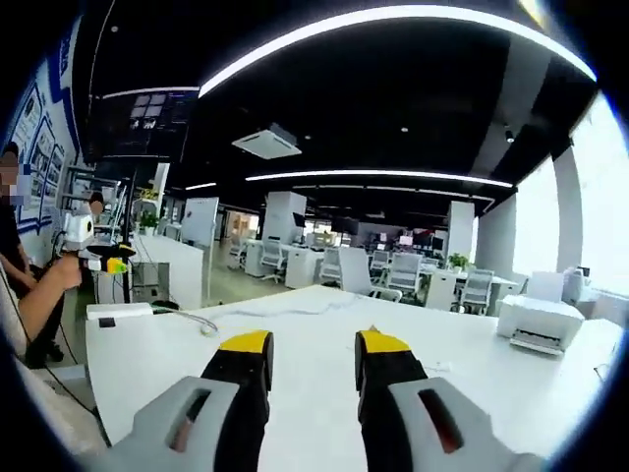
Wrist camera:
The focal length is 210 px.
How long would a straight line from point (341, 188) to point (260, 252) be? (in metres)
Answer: 2.57
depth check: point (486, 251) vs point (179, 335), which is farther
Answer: point (486, 251)
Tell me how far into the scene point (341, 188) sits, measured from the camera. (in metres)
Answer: 5.14
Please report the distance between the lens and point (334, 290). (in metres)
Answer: 1.16
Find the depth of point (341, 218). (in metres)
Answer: 4.39
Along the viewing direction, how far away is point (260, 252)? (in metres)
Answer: 4.18
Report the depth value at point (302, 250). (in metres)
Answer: 3.73
